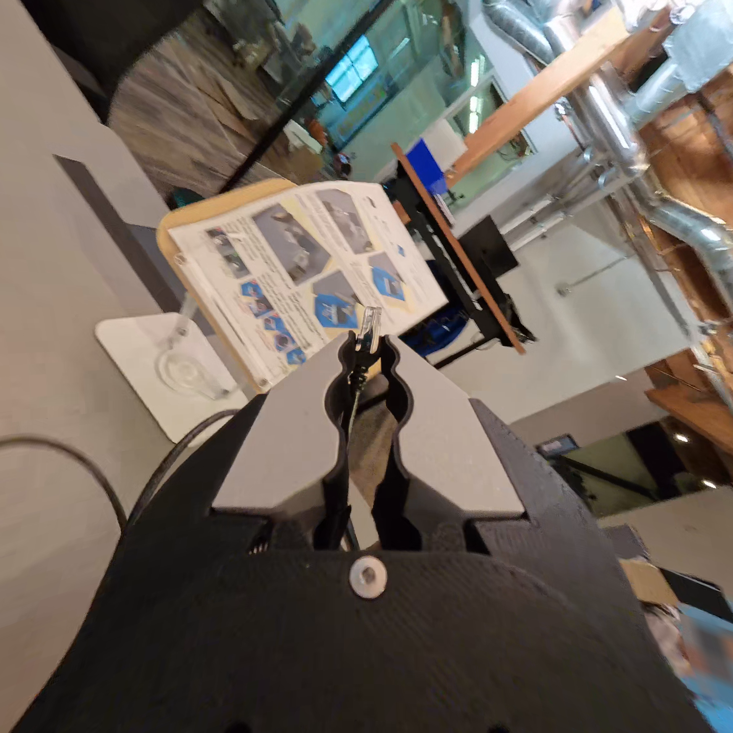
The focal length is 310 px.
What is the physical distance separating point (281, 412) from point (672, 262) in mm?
4462

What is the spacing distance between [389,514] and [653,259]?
178.77 inches

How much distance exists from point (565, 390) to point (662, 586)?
285.5 cm

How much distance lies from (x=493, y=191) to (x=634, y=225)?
5.004ft

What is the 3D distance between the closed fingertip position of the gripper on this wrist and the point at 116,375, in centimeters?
45.8

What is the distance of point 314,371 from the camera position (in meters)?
0.105

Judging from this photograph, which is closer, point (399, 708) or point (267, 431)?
point (399, 708)

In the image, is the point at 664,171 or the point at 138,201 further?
the point at 664,171

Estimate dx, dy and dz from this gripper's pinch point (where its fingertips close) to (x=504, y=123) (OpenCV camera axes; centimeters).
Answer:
(98.9, -172.3, 204.6)

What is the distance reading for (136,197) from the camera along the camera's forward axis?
25.40 inches

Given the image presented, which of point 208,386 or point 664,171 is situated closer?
point 208,386

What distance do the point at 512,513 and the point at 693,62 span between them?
2759mm

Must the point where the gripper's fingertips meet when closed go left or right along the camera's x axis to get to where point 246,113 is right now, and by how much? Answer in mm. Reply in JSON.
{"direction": "left", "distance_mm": 1360}

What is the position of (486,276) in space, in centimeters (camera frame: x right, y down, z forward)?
(61.0, -45.8, 156.1)

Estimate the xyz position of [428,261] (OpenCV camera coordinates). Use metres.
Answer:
(0.443, -0.752, 2.207)

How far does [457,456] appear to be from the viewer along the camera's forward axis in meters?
0.075

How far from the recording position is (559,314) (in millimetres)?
4074

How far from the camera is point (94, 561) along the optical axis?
328mm

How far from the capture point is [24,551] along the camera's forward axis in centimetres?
29.3

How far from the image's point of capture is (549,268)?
156.48 inches

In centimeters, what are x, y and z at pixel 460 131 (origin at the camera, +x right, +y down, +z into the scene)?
(114.4, -286.9, 375.5)

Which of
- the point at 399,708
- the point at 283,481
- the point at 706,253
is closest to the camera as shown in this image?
the point at 399,708

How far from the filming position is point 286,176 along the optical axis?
3.761 meters

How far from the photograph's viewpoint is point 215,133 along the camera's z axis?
2749 mm

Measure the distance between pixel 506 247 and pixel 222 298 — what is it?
5.320 feet

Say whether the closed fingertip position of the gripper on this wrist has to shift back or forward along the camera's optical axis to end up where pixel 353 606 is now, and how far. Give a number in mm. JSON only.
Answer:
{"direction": "back", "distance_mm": 106}

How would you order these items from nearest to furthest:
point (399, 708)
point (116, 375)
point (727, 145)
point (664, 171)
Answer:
point (399, 708) → point (116, 375) → point (727, 145) → point (664, 171)
